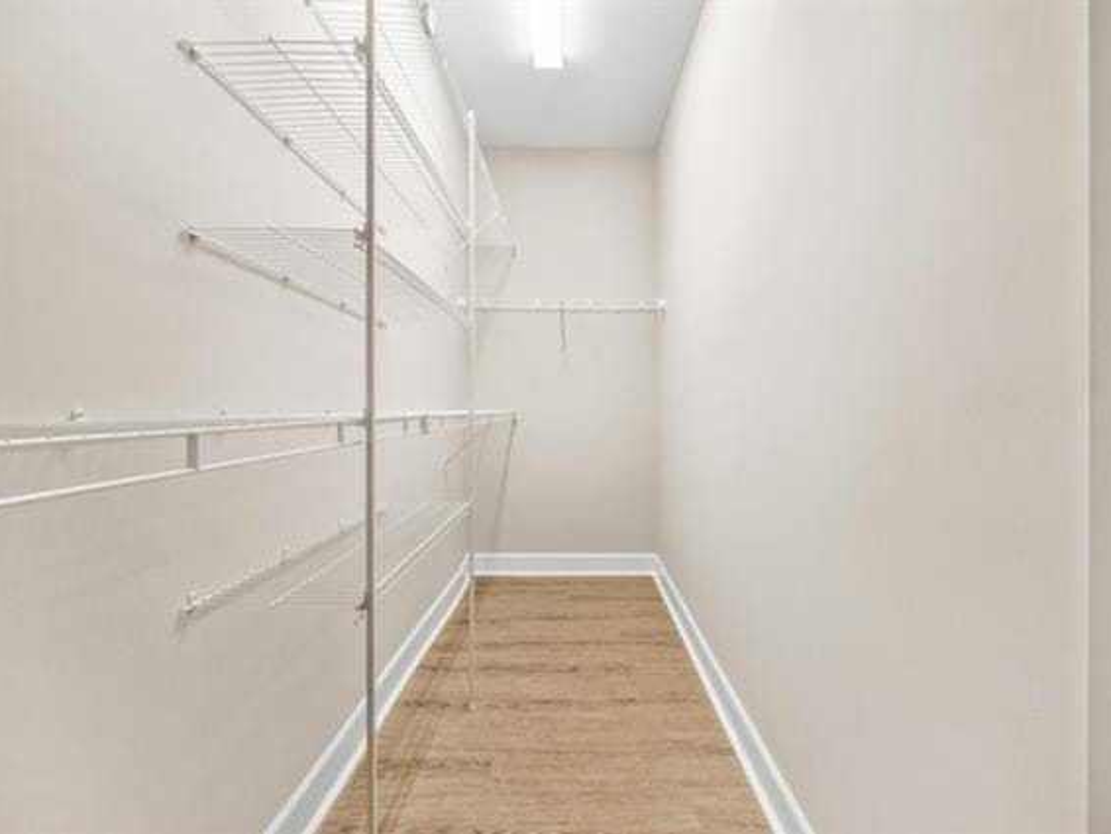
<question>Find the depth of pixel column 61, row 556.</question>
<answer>Estimated at 1.41 metres.</answer>
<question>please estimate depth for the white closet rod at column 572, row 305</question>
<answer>Roughly 4.02 metres from the viewpoint.</answer>
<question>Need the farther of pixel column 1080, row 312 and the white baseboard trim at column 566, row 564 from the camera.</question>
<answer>My answer is the white baseboard trim at column 566, row 564.</answer>
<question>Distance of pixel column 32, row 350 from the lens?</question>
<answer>Depth: 1.37 metres.</answer>
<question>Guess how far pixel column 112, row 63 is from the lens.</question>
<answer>Depth: 1.48 metres.</answer>
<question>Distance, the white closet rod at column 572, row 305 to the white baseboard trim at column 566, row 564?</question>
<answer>Looks like 1.49 metres.</answer>
